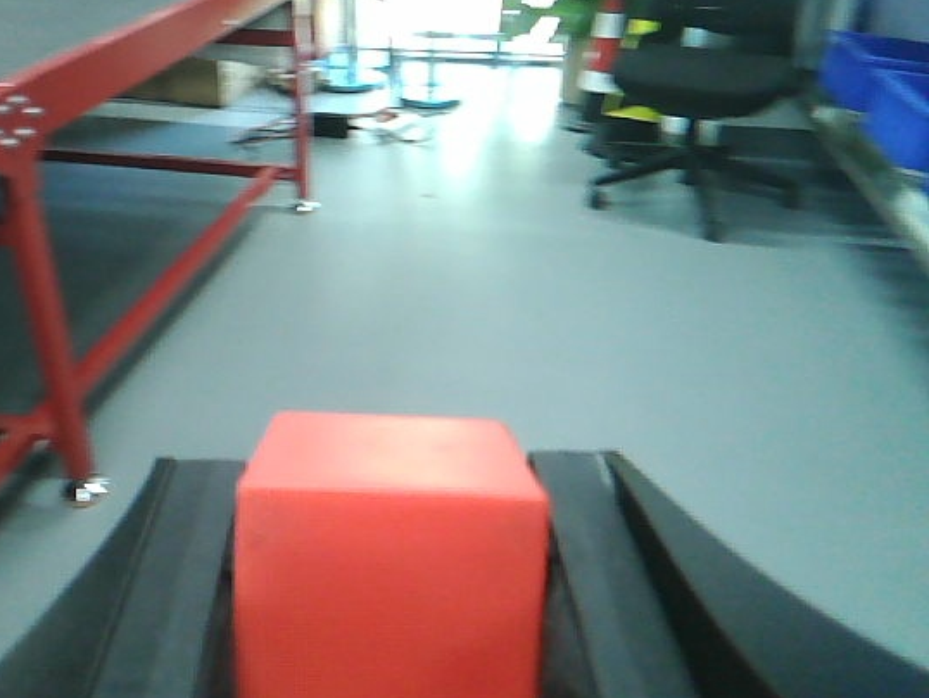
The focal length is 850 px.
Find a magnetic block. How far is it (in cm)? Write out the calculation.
Location: (394, 533)
Endpoints: (235, 566), (544, 566)
Span in the image = 544 − 235 = 309 px
Actual span ≈ 3.3 cm
Distance from the camera = focal length × actual span / span in the image = 850 × 3.3 / 309 = 9.1 cm
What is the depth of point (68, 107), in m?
1.34
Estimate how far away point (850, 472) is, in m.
1.59
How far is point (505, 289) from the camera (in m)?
2.21
